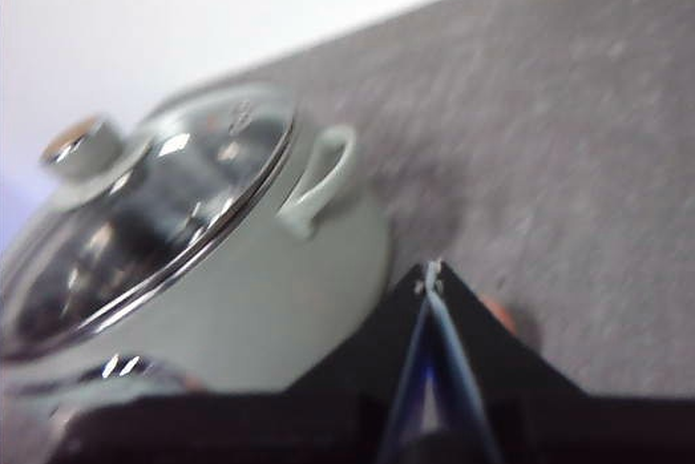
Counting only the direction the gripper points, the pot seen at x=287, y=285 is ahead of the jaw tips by 16.7 cm.
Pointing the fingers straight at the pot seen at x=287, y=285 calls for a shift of 7.8 cm to the left and 10.9 cm down.
